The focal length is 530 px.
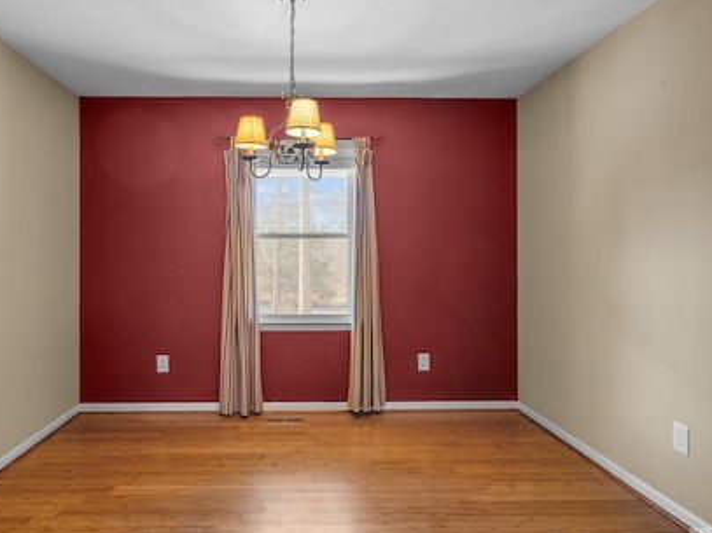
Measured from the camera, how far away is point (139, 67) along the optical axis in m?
3.46

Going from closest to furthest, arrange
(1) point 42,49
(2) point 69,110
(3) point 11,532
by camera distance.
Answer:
(3) point 11,532 < (1) point 42,49 < (2) point 69,110

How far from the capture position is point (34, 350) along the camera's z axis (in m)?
3.37

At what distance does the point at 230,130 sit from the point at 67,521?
294 centimetres

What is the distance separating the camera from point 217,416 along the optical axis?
13.5 ft

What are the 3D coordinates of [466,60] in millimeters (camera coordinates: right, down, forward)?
(711, -1362, 3568)

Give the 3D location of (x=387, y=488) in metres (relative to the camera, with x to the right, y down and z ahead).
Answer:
(0.16, 1.18, 2.89)

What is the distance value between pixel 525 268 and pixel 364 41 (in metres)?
2.21

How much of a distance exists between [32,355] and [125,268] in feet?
3.33

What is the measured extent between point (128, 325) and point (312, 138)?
2563 mm

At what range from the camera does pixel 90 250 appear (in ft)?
13.5

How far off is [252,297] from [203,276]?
0.44m

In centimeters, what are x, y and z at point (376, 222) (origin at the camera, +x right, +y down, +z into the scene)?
(15, -36, 434)

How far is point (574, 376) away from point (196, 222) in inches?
117

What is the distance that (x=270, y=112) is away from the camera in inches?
166

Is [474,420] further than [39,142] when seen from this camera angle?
Yes

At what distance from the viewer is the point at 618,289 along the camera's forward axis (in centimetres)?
317

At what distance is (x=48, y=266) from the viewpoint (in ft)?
11.7

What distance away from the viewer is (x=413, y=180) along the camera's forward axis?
14.4ft

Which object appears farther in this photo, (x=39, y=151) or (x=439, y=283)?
(x=439, y=283)

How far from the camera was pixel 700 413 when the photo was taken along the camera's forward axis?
2.56m

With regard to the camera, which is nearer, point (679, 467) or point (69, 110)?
point (679, 467)

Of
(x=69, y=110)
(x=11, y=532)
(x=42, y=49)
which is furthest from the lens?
(x=69, y=110)
